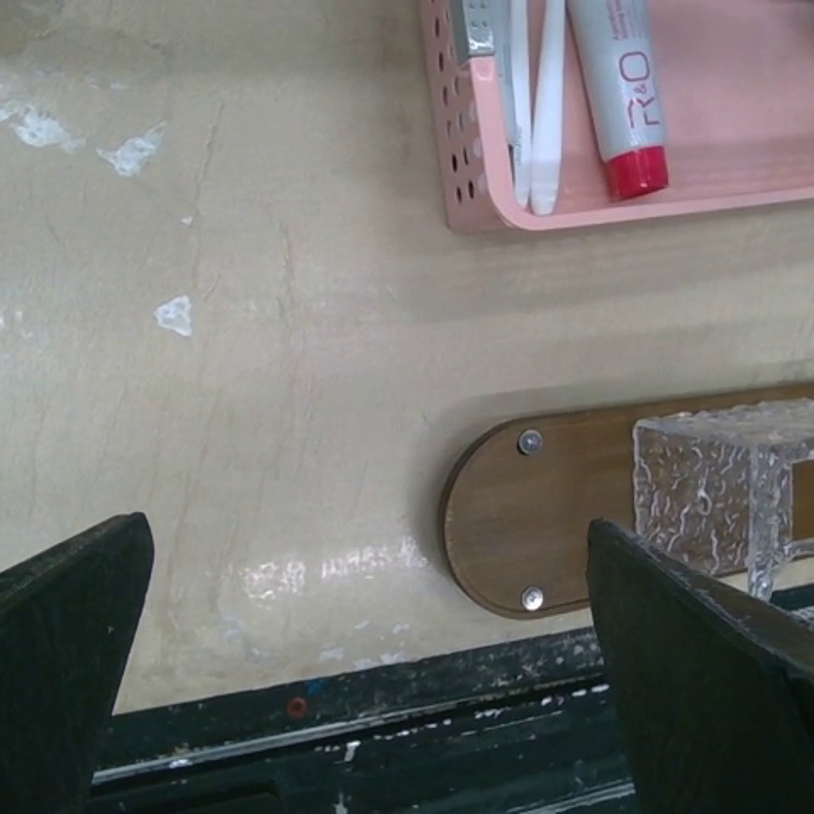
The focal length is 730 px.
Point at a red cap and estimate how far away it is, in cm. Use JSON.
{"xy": [635, 168], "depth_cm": 35.4}
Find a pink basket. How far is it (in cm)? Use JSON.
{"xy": [796, 126], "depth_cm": 41.3}
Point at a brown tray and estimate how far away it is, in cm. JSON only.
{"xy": [526, 501], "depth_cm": 35.7}
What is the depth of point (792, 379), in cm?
43.5
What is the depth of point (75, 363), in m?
0.313
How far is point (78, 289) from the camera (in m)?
0.310
